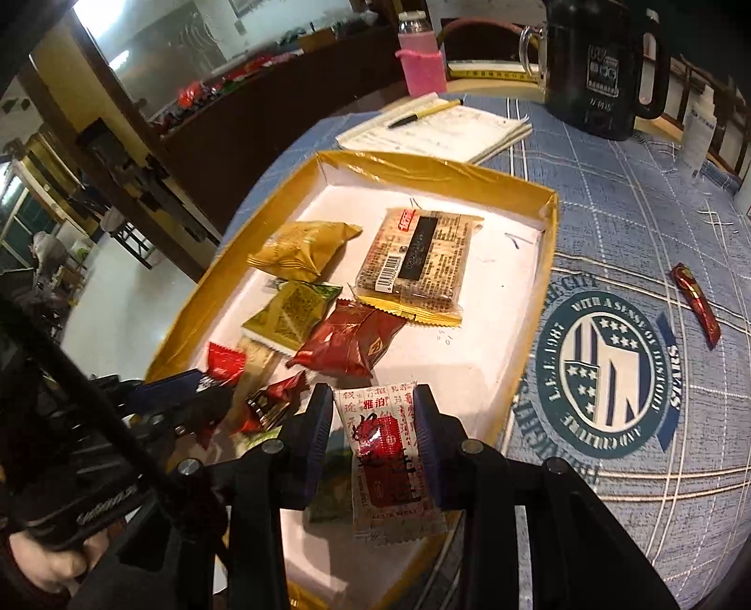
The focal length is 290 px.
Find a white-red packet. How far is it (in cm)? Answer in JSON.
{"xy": [392, 503], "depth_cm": 9.7}
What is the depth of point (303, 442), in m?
0.08
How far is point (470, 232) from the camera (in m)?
0.19
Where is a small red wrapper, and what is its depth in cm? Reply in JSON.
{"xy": [356, 335], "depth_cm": 15.2}
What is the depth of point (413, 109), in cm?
33.2
